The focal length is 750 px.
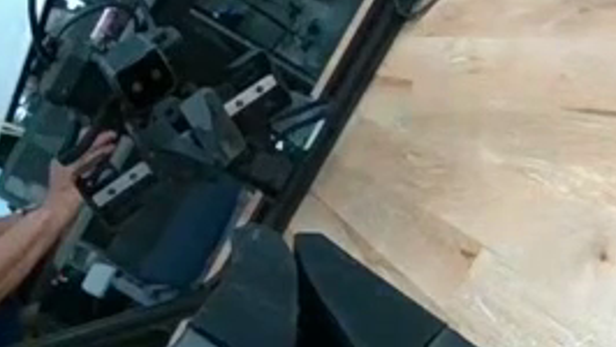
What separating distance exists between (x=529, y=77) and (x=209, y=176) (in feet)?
0.727

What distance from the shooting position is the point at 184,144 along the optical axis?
1.807 feet

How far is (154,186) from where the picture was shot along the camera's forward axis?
1.888 feet

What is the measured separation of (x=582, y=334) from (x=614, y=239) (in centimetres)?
4.5

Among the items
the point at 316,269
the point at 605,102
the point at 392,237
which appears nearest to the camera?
the point at 316,269

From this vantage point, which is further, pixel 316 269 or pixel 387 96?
pixel 387 96

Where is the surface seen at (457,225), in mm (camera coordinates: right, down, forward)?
(89, 31, 472)

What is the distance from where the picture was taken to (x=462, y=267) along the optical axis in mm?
446

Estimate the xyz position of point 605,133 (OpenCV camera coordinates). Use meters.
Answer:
(0.147, -0.021, 0.391)

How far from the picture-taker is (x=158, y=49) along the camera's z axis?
56.0 centimetres

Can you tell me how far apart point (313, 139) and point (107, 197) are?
26.1 centimetres

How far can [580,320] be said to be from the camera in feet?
1.122

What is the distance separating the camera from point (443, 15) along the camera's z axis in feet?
2.201

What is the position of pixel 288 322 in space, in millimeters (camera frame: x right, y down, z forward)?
(-2, 15, 77)

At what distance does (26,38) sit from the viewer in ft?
9.697

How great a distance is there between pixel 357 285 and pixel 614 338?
0.878ft

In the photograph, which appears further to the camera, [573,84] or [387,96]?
[387,96]

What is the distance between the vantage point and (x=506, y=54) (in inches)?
20.79

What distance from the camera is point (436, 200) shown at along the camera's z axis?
20.11 inches

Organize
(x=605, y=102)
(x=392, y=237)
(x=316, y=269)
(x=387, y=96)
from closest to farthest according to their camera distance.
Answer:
(x=316, y=269)
(x=605, y=102)
(x=392, y=237)
(x=387, y=96)

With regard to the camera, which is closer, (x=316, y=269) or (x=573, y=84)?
(x=316, y=269)

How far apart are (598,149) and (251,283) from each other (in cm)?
33.9

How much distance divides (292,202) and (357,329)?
69.1cm
